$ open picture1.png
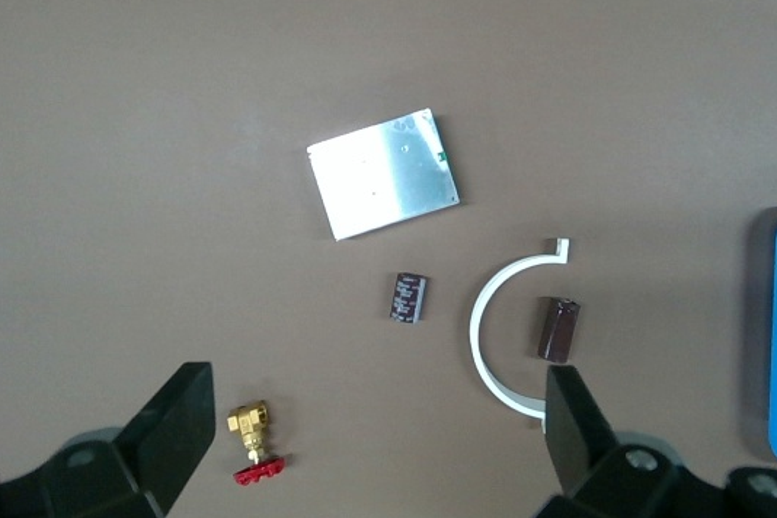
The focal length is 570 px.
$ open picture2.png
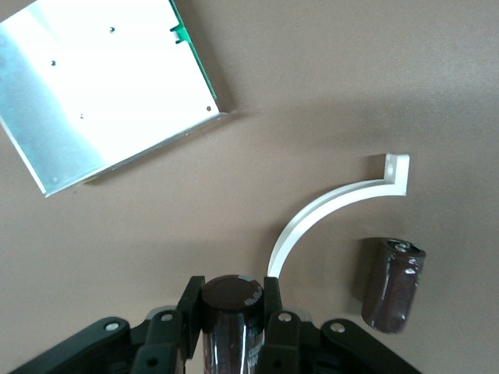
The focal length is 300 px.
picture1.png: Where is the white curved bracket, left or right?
right
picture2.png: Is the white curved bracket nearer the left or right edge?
right
